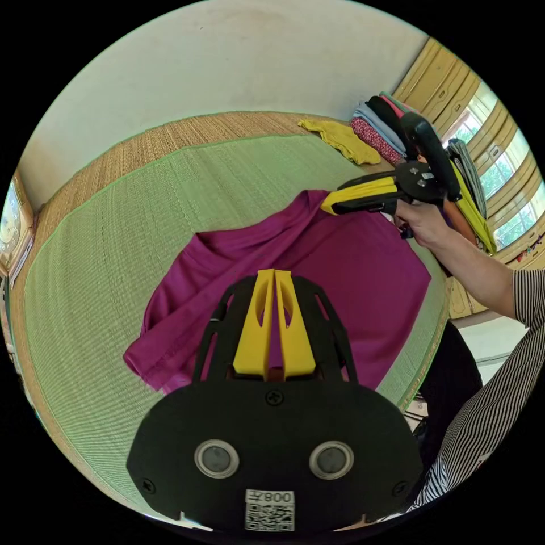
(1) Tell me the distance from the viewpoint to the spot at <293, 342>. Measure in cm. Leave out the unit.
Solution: 7.3
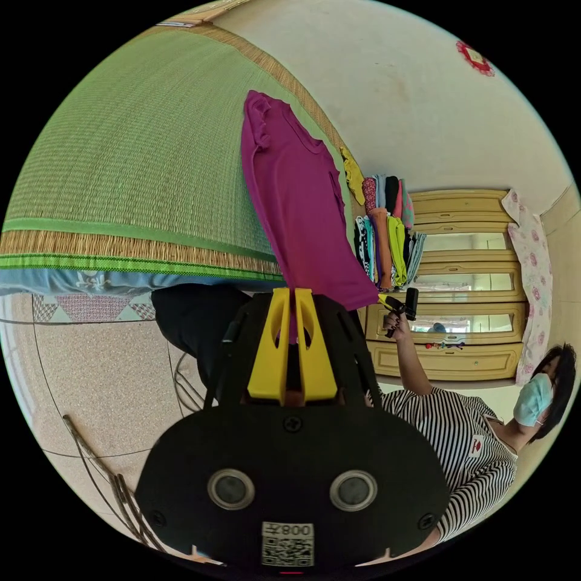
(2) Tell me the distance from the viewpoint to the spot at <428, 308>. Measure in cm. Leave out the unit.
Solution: 136.2
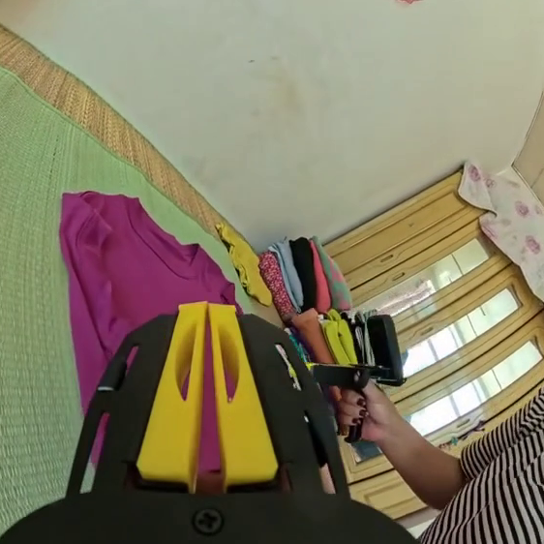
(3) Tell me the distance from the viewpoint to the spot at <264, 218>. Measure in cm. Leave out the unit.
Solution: 151.3
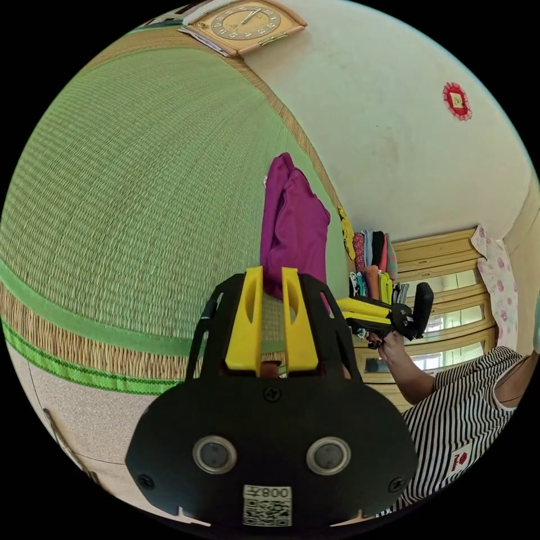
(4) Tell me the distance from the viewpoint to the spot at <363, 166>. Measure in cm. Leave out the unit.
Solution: 83.1
